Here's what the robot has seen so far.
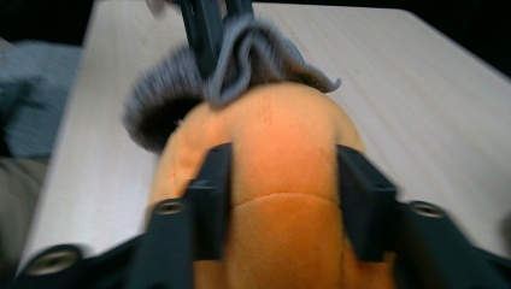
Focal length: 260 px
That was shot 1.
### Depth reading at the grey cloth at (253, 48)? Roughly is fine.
approximately 101 mm

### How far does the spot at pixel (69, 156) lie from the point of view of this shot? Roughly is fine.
approximately 211 mm

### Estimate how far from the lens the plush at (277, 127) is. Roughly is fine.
approximately 87 mm

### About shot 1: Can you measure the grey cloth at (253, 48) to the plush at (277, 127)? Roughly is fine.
approximately 35 mm

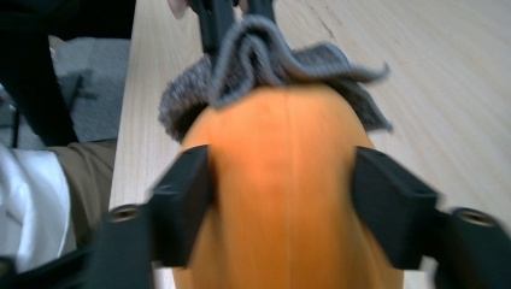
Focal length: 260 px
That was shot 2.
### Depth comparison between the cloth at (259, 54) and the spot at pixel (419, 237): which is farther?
the cloth at (259, 54)

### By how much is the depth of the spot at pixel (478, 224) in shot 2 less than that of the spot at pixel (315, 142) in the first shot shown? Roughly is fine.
26 mm

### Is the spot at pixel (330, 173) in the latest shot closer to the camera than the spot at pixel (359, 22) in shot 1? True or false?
true

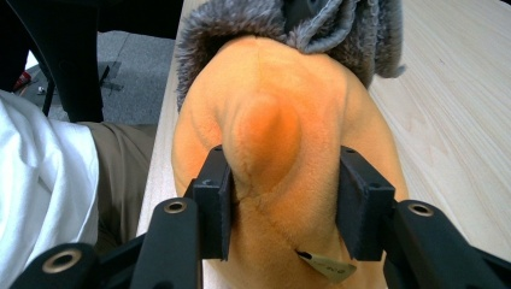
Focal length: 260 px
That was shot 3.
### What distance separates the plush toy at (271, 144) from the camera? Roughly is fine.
approximately 78 mm

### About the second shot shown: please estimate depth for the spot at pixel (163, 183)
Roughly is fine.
approximately 71 mm

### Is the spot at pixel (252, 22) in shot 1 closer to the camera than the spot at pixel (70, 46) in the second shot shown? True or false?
true

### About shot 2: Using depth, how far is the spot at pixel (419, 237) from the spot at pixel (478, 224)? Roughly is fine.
approximately 12 mm

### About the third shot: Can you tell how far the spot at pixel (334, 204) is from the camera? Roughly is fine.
approximately 87 mm

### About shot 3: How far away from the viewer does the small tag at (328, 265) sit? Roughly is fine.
approximately 86 mm

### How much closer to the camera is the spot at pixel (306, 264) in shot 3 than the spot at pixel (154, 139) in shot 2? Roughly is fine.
157 mm

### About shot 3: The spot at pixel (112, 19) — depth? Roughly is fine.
approximately 1241 mm

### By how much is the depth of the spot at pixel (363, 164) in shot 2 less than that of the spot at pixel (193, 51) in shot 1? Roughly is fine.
47 mm

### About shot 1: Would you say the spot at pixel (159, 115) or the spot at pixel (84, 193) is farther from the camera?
the spot at pixel (84, 193)

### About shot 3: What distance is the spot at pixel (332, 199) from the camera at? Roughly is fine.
approximately 85 mm

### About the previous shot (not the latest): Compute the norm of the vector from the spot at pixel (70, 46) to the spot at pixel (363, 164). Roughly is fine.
approximately 1865 mm

